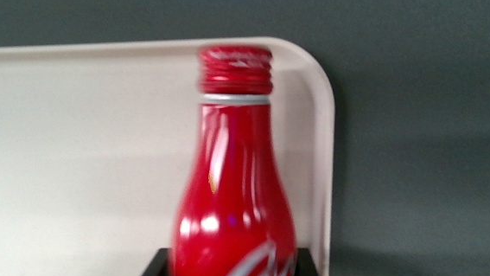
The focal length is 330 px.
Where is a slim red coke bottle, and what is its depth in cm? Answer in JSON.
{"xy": [233, 248], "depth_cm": 10.4}
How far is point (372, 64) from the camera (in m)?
0.167
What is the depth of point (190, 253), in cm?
11.1
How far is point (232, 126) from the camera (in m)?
0.110
